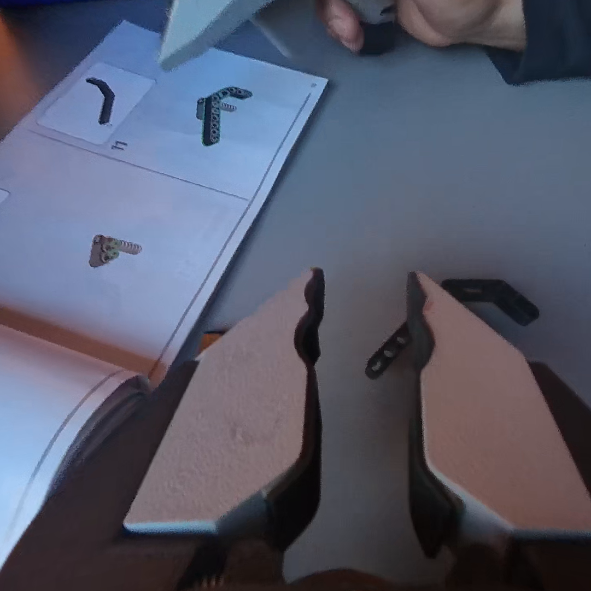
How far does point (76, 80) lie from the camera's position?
264mm

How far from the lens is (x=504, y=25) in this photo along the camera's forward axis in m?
0.244

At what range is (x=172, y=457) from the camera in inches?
3.02

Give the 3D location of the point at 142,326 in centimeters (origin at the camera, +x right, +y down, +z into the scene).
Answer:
(-5.9, 1.3, 19.0)

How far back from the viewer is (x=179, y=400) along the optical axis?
8.8 cm

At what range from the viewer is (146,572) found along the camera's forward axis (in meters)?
0.060

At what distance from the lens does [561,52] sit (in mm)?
249

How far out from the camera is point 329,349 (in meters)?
0.184

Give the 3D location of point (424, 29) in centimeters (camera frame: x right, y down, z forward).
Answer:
(7.4, -14.6, 24.2)

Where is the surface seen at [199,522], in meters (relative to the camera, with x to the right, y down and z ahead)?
(-0.013, 0.033, 0.065)

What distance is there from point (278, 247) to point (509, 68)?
0.197 m

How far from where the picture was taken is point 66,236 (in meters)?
0.213

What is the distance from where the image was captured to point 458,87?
0.860 ft
